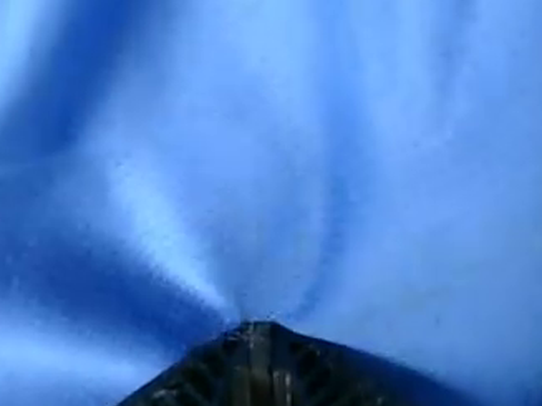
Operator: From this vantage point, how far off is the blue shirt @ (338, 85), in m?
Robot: 0.104
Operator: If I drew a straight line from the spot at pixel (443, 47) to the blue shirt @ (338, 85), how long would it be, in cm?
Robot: 1.5
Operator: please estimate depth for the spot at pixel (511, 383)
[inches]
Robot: 4.6
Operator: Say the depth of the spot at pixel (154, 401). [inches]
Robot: 4.2
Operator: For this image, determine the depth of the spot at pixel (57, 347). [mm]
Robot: 129
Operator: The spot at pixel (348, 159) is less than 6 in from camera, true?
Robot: yes
